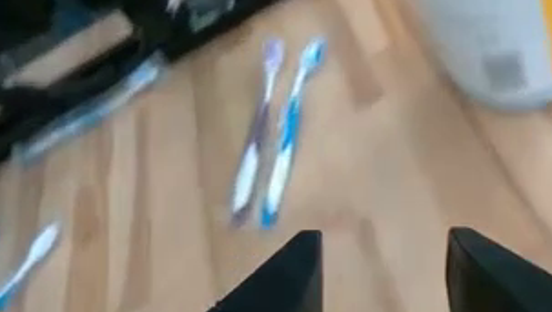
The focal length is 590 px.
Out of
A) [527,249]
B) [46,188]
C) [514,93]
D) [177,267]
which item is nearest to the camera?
[527,249]

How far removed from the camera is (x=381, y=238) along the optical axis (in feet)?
1.25

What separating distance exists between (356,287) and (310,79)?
20.9cm

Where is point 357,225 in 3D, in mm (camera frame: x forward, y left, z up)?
(397, -56, -47)

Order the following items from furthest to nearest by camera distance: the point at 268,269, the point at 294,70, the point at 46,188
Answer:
1. the point at 46,188
2. the point at 294,70
3. the point at 268,269

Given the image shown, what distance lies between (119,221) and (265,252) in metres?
0.17

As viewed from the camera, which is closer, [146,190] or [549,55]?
[549,55]

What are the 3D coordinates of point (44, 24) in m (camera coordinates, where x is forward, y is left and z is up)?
(0.433, 0.160, 0.091)

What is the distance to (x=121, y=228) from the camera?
0.52m

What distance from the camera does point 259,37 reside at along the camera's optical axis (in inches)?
23.51

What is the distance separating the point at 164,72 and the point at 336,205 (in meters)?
0.30

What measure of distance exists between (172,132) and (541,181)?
0.34 meters

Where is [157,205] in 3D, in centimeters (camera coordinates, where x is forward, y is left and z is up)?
(51.7, 9.9, -4.2)

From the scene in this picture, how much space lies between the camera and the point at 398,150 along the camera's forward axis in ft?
1.37

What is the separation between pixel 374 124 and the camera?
44.4 centimetres

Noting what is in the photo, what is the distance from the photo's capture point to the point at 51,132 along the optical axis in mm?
668

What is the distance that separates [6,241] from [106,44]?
0.893ft

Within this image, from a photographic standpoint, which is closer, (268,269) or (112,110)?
(268,269)

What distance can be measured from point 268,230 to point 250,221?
21 millimetres

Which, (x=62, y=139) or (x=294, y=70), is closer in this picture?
(x=294, y=70)

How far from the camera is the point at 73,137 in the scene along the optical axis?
25.91 inches

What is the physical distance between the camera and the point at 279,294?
0.08 m

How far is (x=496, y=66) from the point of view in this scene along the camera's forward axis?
0.36 meters
